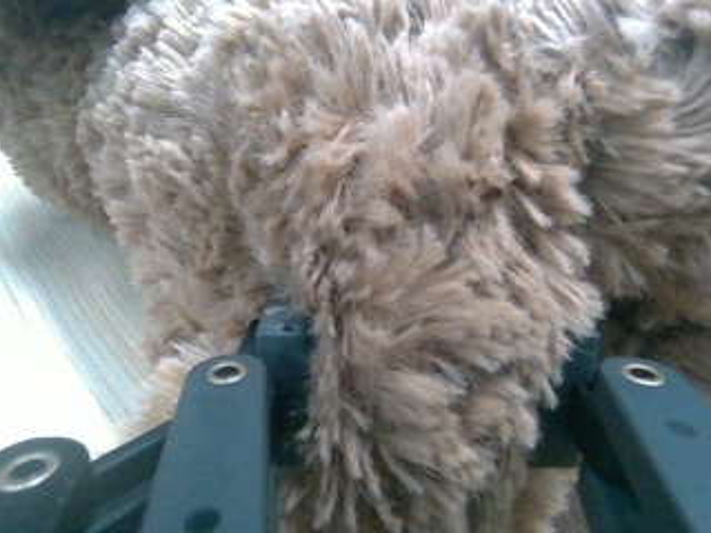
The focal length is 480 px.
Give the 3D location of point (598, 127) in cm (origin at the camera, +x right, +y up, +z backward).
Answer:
(3.9, 2.3, -7.7)

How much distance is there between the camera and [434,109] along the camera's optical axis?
3.02 inches

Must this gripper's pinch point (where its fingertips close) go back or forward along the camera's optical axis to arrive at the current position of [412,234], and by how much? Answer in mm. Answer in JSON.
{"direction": "back", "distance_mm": 37}

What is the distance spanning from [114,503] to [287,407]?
0.089 ft

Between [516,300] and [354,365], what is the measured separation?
0.086 feet

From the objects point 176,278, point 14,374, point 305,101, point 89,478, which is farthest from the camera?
point 14,374

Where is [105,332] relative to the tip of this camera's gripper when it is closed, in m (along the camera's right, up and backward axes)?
(-0.098, -0.016, -0.057)

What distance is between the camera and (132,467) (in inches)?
2.58

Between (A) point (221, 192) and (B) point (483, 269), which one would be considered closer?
(B) point (483, 269)

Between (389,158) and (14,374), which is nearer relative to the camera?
(389,158)

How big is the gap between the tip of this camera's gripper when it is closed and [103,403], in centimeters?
10.0

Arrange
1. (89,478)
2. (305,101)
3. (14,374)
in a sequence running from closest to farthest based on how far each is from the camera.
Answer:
1. (89,478)
2. (305,101)
3. (14,374)

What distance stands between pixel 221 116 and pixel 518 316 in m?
0.064

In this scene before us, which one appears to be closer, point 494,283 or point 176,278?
point 494,283

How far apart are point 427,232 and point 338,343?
2.2 centimetres

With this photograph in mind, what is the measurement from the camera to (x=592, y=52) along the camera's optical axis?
0.254ft

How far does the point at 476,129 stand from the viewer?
7.5 cm

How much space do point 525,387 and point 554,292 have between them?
0.015m

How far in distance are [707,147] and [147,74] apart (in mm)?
107

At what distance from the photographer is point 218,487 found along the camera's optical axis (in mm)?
52

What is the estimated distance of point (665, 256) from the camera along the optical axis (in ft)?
0.267

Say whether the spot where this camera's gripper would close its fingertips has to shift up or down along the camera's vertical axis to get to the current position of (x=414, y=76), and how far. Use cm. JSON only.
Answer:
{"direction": "up", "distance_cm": 3.7}

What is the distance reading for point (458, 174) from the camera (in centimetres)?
7.4

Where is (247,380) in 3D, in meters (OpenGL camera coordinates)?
(-0.016, -0.017, -0.071)

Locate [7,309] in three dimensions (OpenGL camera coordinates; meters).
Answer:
(-0.124, -0.016, -0.174)

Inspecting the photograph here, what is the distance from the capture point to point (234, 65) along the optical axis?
0.089 m

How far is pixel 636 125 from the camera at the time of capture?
0.252ft
